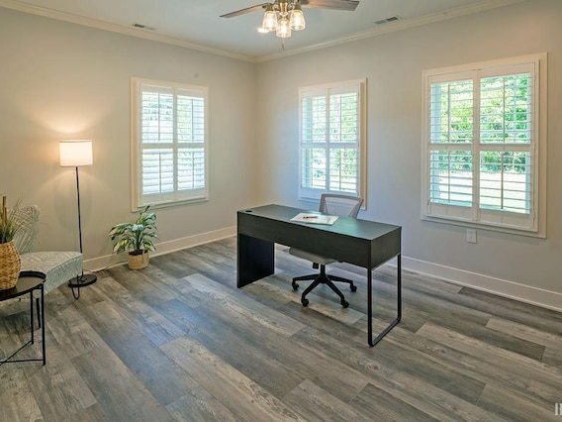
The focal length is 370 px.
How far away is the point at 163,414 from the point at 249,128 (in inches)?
179

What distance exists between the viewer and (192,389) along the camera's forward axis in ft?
7.29

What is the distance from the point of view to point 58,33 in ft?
12.5

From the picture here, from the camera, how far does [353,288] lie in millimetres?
3629

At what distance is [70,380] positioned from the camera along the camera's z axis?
7.56ft

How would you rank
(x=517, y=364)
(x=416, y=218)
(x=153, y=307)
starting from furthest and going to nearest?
(x=416, y=218)
(x=153, y=307)
(x=517, y=364)

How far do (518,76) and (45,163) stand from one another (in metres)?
4.68

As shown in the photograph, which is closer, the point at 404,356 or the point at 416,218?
the point at 404,356

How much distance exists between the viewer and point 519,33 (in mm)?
3253

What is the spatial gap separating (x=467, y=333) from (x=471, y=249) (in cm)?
116

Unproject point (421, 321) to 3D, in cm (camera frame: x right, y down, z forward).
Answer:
(118, 92, 303)

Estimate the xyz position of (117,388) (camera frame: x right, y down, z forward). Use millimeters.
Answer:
(-991, 1075, 2229)

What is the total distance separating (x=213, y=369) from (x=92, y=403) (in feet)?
2.32

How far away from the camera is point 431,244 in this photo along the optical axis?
13.2 feet

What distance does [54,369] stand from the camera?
242 cm

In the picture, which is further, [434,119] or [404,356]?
[434,119]

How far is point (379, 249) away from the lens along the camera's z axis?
106 inches

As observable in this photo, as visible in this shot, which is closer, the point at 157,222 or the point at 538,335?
the point at 538,335

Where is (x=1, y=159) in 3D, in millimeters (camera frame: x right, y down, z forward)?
(-2685, -491, 3553)

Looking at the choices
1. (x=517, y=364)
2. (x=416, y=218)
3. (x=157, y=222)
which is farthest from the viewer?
(x=157, y=222)

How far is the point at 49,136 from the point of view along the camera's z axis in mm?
3836

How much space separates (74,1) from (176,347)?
3.28m

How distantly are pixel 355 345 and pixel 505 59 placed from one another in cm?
288
